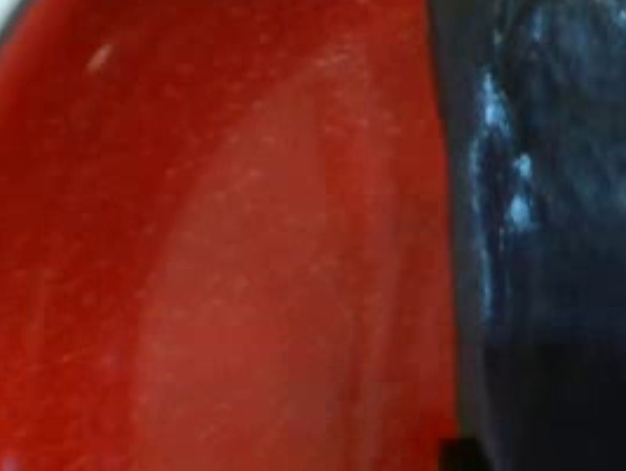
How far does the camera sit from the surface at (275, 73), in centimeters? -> 26.9
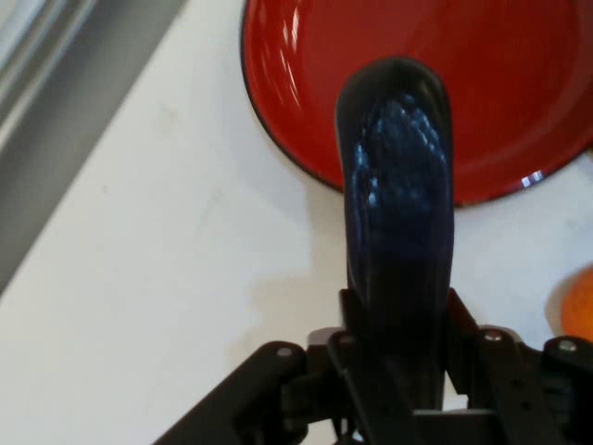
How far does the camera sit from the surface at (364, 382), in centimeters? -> 11.3
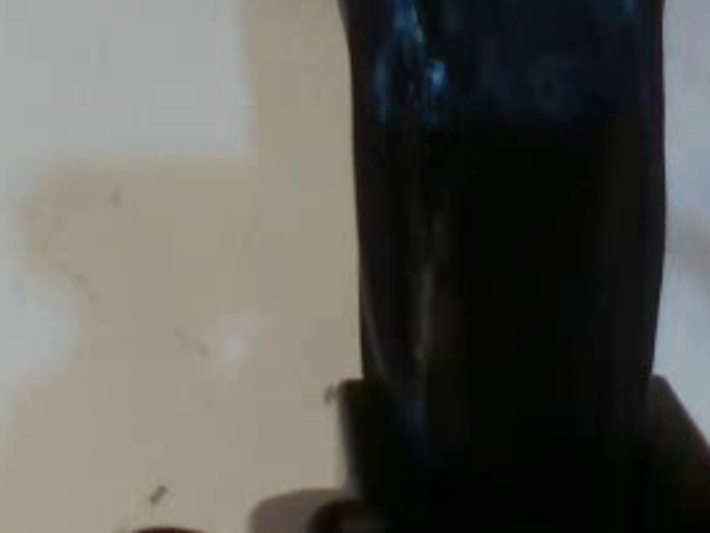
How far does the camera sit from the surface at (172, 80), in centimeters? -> 32.0
